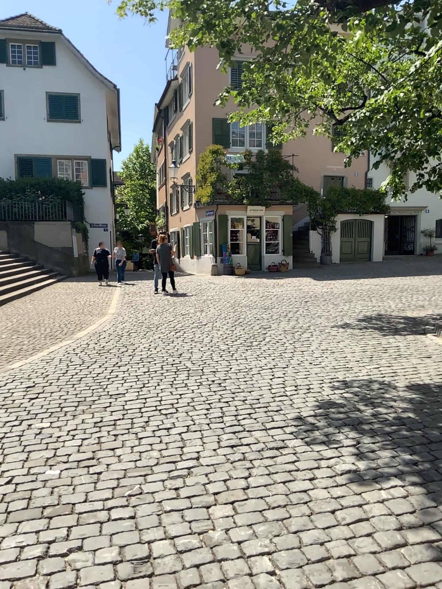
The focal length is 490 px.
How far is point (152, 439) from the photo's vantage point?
12.7 feet

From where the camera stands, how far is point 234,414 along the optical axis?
14.1 feet

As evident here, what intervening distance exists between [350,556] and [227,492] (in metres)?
0.86

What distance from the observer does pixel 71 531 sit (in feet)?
8.81

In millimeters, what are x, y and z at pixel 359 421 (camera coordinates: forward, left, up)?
(4062, -1138, -1064)

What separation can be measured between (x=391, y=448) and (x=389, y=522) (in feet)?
3.11

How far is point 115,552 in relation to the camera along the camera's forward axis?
2.50 metres

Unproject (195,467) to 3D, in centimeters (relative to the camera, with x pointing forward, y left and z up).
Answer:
(340, 18, -121)

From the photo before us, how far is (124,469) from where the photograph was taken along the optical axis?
11.2ft

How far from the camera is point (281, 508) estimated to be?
9.38 feet

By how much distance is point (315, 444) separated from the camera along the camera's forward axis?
3.71m

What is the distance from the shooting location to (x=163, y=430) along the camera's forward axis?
4.05 meters

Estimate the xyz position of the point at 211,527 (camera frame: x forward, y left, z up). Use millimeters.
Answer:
(2695, 56, -1289)

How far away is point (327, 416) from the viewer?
4.17 m
